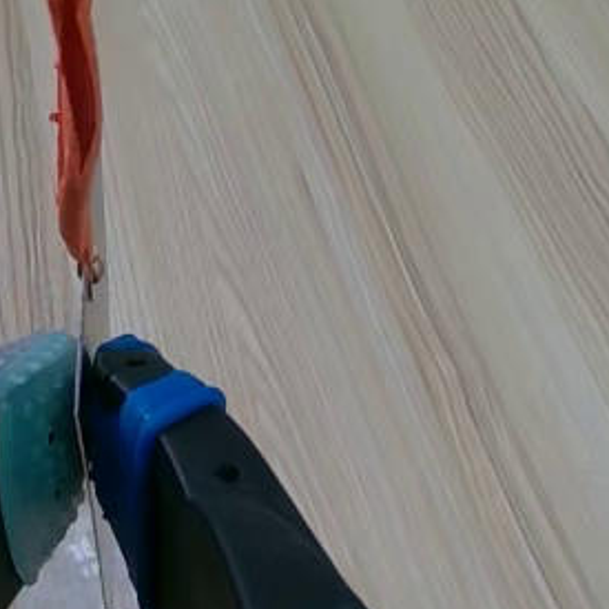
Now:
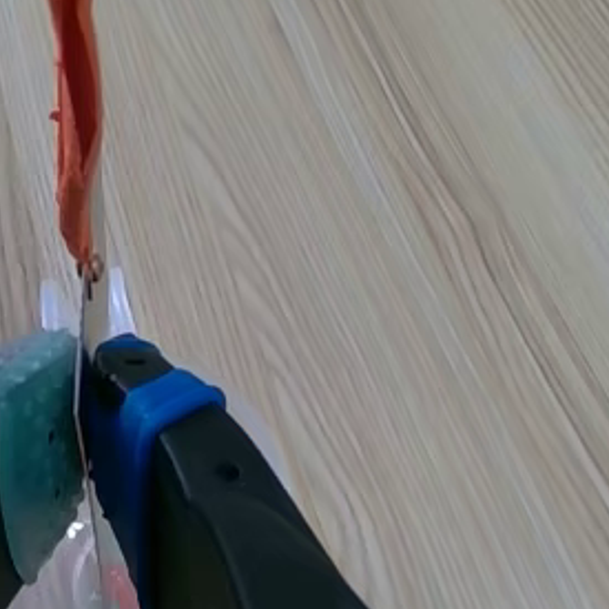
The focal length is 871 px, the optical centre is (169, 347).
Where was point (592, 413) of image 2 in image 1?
[552, 549]
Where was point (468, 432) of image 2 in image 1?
[446, 559]
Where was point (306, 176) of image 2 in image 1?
[322, 319]
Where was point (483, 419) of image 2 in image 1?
[460, 548]
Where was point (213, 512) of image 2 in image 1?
on the gripper
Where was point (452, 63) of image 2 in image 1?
[452, 227]
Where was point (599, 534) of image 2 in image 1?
out of view
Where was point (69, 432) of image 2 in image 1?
on the gripper
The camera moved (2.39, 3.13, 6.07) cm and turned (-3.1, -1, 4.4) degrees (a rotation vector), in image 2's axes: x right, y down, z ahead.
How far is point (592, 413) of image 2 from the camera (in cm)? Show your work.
In image 1: (552, 549)
Lens distortion: small
Without the rotation = (552, 549) rotated by (3.1, 1, -4.4) degrees = (579, 471)
Shift in y = 471 - 413 = 58 px
Pixels from centre = 471 - 347 = 124 px
Depth = (focal length * move down - pixels from centre * move ahead) / shift = (871 * 3.13 - 124 * 6.07) / 58 = (2726.23 - 752.68) / 58 = 1973.55 / 58 = 34.0 cm
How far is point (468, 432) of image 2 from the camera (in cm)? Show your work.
In image 1: (446, 559)
Lens distortion: small
Without the rotation = (446, 559) rotated by (3.1, 1, -4.4) degrees = (473, 489)
Shift in y = 489 - 432 = 57 px
Pixels from centre = 489 - 347 = 142 px
Depth = (focal length * move down - pixels from centre * move ahead) / shift = (871 * 3.13 - 142 * 6.07) / 57 = (2726.23 - 861.94) / 57 = 1864.29 / 57 = 32.7 cm
